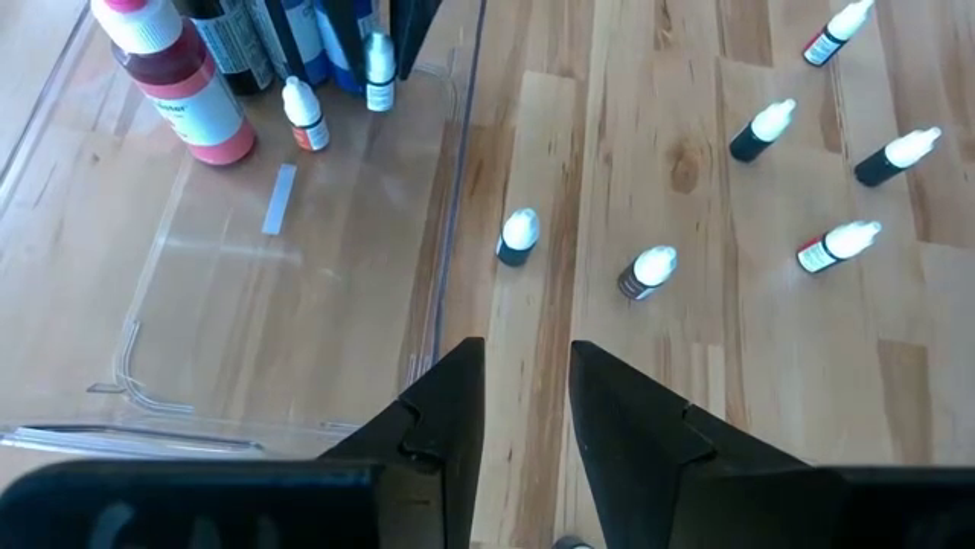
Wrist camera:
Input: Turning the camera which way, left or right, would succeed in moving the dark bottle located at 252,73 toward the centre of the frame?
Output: left
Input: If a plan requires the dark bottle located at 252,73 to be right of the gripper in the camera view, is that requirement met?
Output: no
